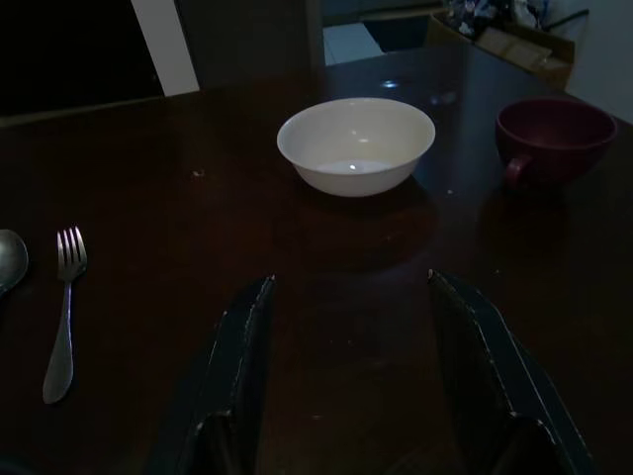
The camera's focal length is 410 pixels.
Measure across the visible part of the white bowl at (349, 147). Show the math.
Physical size: about 13.9 cm
Edge pixels: (278, 147), (429, 147)
Apparent size = 429 - 278 = 151 px
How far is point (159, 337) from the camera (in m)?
0.288
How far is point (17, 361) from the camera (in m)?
0.281
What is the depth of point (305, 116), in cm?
42.5
